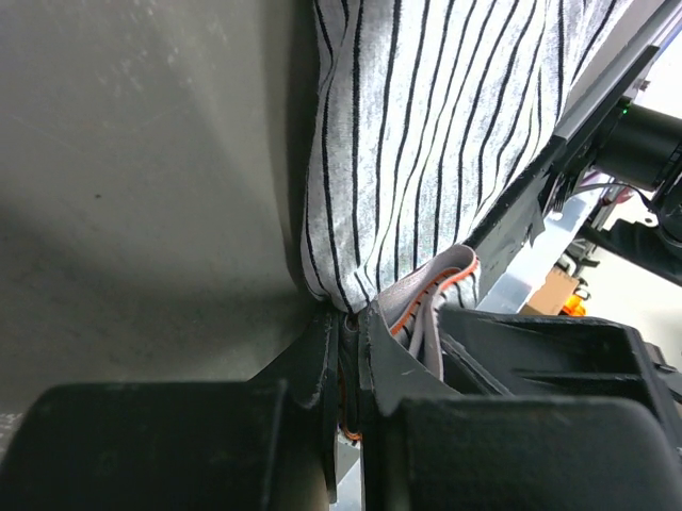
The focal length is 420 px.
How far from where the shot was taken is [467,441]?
31 millimetres

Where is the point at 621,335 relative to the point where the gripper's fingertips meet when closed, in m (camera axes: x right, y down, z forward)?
(0.110, 0.013, 0.017)

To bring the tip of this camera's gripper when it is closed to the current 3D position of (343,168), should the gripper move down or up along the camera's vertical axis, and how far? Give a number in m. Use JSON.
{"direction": "up", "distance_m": 0.039}

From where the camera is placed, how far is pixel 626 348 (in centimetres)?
16.3

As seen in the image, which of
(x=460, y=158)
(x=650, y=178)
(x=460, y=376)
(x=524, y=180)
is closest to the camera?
(x=460, y=158)

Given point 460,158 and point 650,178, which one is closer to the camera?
point 460,158

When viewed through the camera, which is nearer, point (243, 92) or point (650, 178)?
point (243, 92)

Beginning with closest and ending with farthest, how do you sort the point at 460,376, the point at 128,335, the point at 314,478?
the point at 314,478 → the point at 128,335 → the point at 460,376

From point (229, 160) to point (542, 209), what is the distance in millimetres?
347

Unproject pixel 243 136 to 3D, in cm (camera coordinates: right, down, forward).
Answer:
(-1.9, -2.3, 7.8)

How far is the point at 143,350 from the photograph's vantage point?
0.292 feet

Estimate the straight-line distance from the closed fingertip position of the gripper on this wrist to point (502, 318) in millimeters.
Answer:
65

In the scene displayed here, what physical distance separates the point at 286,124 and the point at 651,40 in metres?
0.423

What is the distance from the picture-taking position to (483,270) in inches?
12.36

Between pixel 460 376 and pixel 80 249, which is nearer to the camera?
pixel 80 249

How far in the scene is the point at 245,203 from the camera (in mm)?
89

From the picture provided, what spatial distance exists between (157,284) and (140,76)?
40 millimetres

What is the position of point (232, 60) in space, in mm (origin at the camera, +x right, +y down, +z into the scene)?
(-19, -32, 68)

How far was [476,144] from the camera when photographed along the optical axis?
122mm

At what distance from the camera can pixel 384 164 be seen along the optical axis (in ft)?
0.334

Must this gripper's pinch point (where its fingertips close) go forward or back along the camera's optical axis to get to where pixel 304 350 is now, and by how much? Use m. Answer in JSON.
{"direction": "back", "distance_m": 0.053}

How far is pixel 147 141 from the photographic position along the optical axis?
0.064 m

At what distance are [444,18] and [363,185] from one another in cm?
3.9

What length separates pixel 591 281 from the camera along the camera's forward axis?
12.339 feet

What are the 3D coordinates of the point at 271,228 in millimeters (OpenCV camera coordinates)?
(-18, -7, 100)

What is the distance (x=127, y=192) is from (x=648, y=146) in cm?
40.2

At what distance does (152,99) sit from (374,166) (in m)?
0.053
